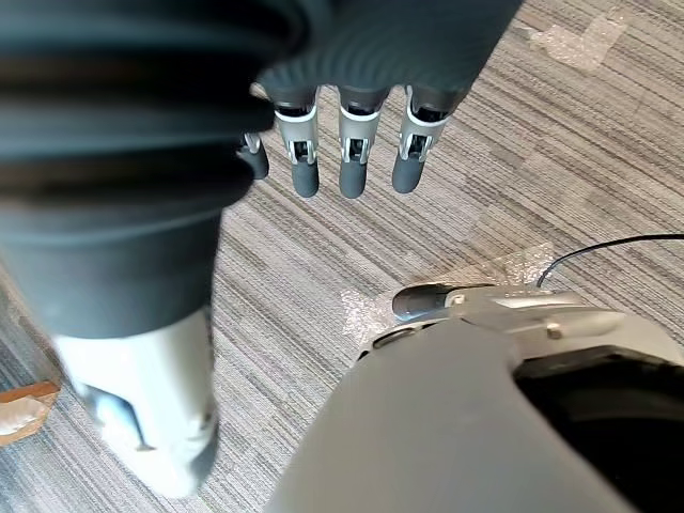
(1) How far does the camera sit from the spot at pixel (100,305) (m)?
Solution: 0.06
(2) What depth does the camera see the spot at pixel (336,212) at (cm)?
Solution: 61
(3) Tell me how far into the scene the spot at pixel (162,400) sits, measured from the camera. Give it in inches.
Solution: 3
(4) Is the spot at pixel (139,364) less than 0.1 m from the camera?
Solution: Yes
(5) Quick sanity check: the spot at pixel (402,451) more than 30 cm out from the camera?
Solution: No
